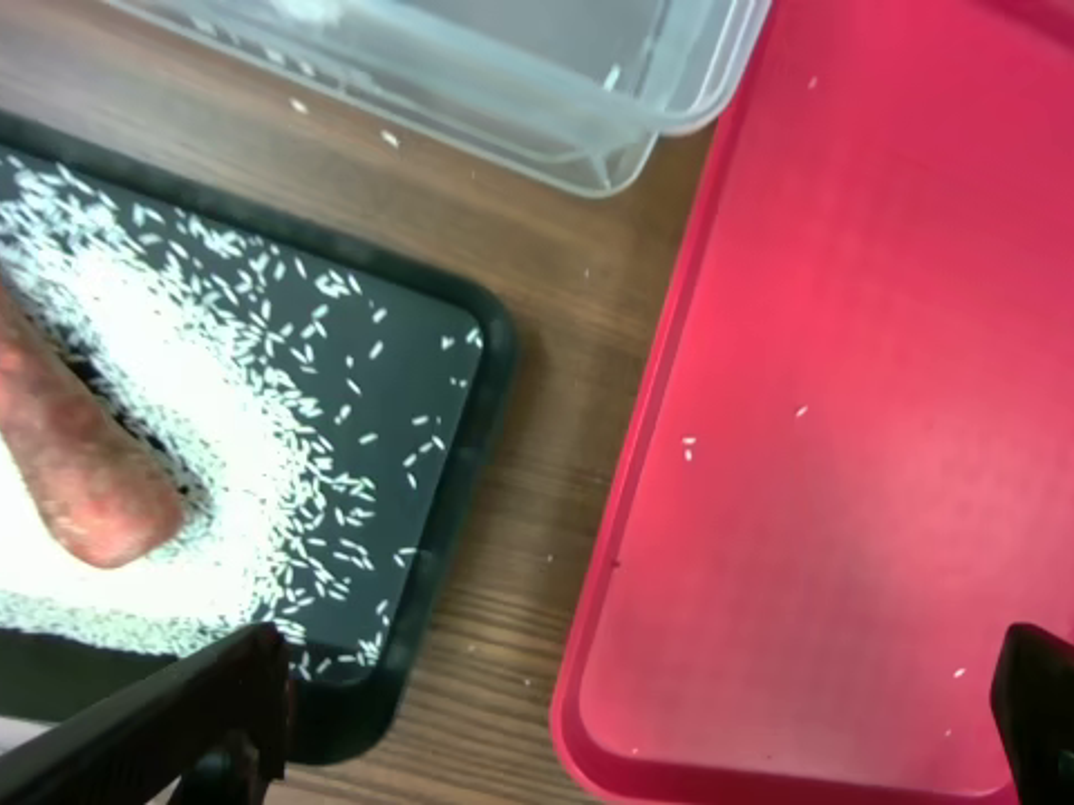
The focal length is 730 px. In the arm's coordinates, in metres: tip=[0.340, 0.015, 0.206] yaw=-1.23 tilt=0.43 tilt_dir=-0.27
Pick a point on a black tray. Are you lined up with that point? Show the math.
Black tray: pixel (12, 674)
Where the gripper would land: (514, 427)
Gap right in the image ≈ -0.177 m
Gap up in the image ≈ -0.080 m
Image right, in the arm's axes = (cos(yaw), sin(yaw)) = (cos(-1.23), sin(-1.23)) = (0.334, -0.942)
Image up, in the arm's axes = (-sin(yaw), cos(yaw)) = (0.942, 0.334)
Move = gap right · image right + gap up · image up = -0.177 · (0.334, -0.942) + (-0.080) · (0.942, 0.334) = (-0.134, 0.140) m
Goal = tip + move = (0.340, 0.015) + (-0.134, 0.140) = (0.206, 0.155) m
Length of the move = √((-0.134)² + 0.140²) = 0.194 m
Lined up (within 0.02 m)? 0.194 ≥ 0.02, so no
